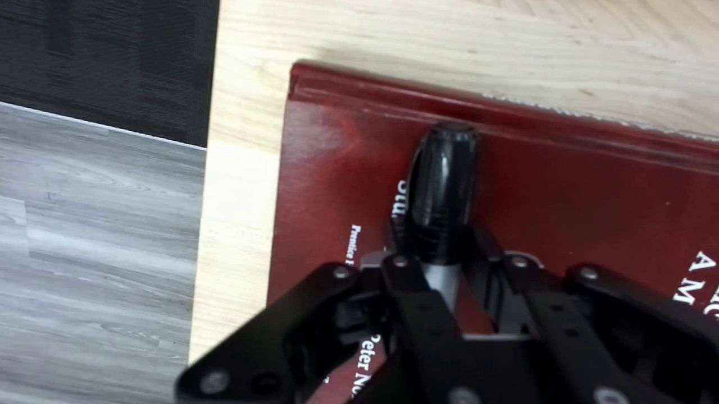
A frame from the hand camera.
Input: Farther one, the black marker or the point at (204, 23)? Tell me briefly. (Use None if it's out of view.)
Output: It's the point at (204, 23).
